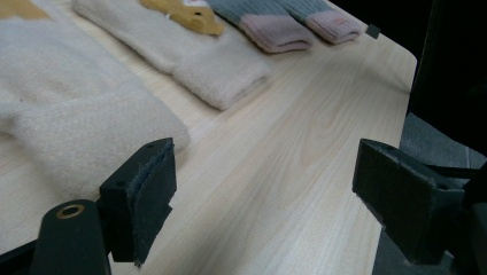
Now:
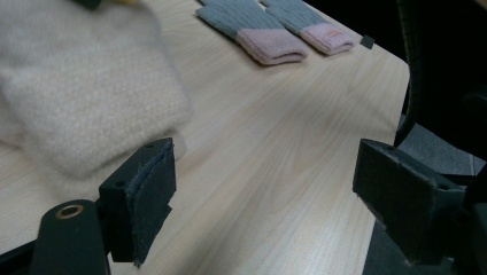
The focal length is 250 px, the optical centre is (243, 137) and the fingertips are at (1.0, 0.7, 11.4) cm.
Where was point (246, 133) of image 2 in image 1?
[251, 124]
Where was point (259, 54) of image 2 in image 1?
[263, 41]
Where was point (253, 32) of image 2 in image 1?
[257, 18]
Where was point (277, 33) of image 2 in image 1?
[282, 20]
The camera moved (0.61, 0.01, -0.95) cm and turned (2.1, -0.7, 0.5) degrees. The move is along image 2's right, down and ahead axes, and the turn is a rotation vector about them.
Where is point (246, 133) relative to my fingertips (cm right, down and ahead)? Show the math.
Same point in image 1: (251, 124)
Lens distortion: small
Corrected for the turn = (251, 124) rotated by (-2.1, 0.7, -0.5) degrees = (254, 133)
Parallax in x = 254 - 246 = 8 px, too small to triangulate
Estimated depth ~ 20.3 cm
Right of the camera = (x - centre x) * depth / focal length = (246 - 243) * 20.3 / 250 = 0.2 cm
Down from the camera = (y - centre y) * depth / focal length = (133 - 137) * 20.3 / 250 = -0.3 cm
Offset = (right, down, depth) - fingertips = (0.2, -0.3, 20.3) - (1.0, 0.7, 11.4) = (-0.8, -1.0, 8.9) cm
Would closing now pinch that exact spot? no
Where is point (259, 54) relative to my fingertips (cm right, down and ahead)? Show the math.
Same point in image 1: (263, 41)
Lens distortion: small
Corrected for the turn = (263, 41) rotated by (-2.1, 0.7, -0.5) degrees = (265, 51)
Parallax in x = 265 - 259 = 6 px, too small to triangulate
Estimated depth ~ 25.9 cm
Right of the camera = (x - centre x) * depth / focal length = (259 - 243) * 25.9 / 250 = 1.7 cm
Down from the camera = (y - centre y) * depth / focal length = (54 - 137) * 25.9 / 250 = -8.6 cm
Offset = (right, down, depth) - fingertips = (1.7, -8.6, 25.9) - (1.0, 0.7, 11.4) = (0.7, -9.3, 14.5) cm
Would closing now pinch that exact spot? no
